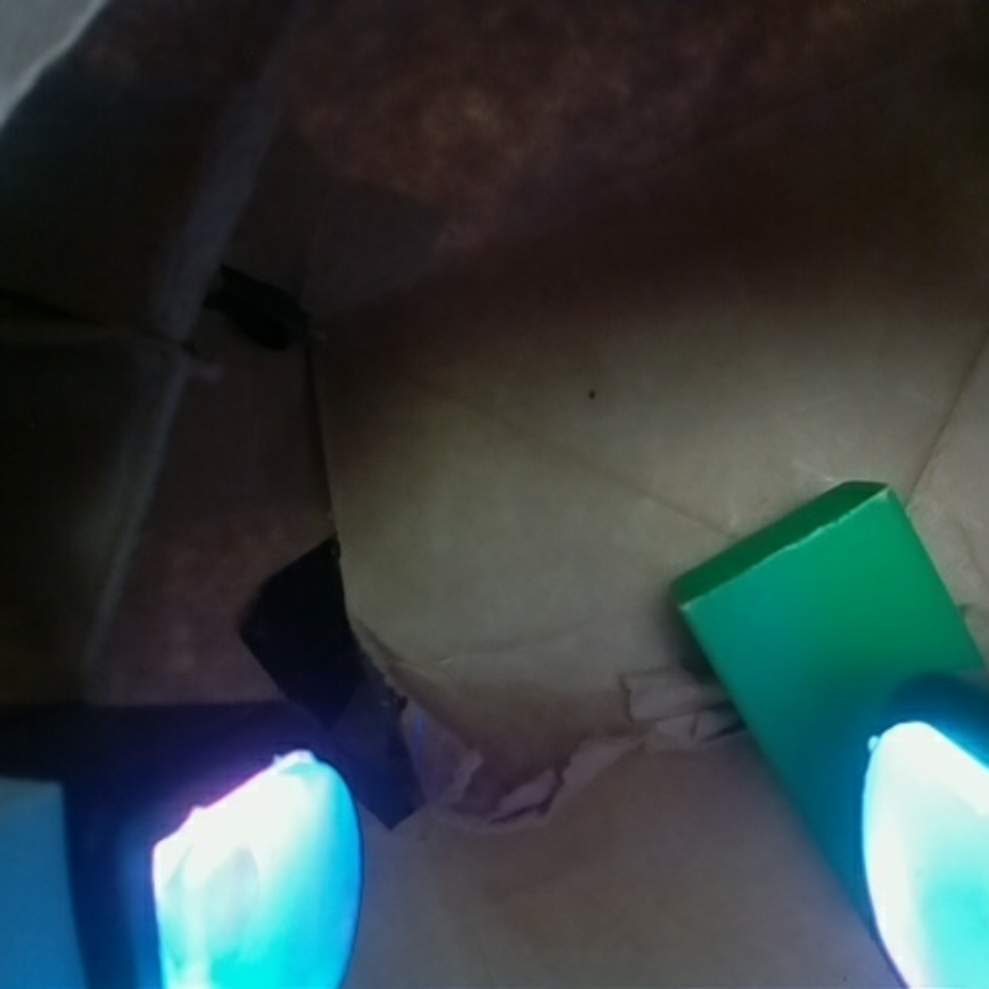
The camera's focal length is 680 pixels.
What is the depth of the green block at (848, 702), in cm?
8.3
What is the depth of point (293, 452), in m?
0.119
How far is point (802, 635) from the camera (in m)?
0.083
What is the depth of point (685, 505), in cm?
10.8
